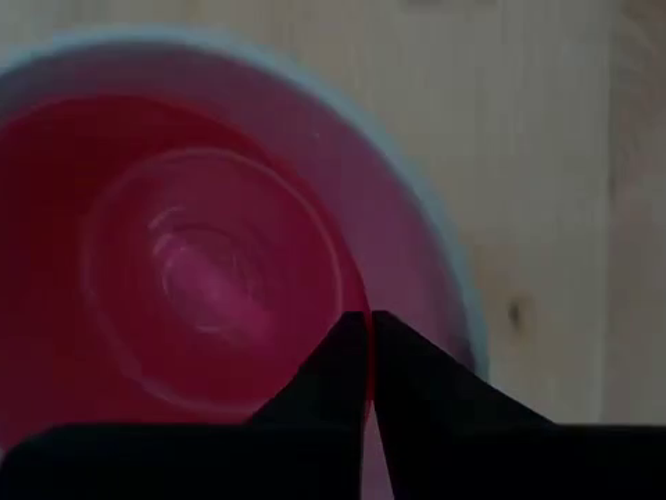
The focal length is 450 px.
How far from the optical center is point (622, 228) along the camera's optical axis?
193 millimetres

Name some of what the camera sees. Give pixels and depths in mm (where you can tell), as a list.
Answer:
- white bowl (439, 238)
- small pink bowl (194, 264): 142 mm

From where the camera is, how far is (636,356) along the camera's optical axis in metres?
0.193

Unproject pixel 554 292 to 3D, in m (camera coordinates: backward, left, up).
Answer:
(-0.194, -0.095, -0.018)

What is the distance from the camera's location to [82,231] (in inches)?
5.50

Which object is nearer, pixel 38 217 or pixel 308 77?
pixel 38 217

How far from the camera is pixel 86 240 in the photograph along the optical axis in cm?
14.1

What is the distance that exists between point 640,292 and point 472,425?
177mm

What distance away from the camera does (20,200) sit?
132 mm

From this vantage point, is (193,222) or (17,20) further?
(17,20)

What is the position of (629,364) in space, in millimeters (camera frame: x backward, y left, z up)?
(-193, -127, -49)

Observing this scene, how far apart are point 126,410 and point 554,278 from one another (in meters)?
0.173

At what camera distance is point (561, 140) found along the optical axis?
7.60 inches

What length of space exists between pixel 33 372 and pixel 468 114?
0.615 feet

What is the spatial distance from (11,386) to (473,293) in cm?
17.2

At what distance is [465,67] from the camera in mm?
194

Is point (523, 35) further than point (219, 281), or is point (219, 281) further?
point (523, 35)

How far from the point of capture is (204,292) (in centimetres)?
14.2
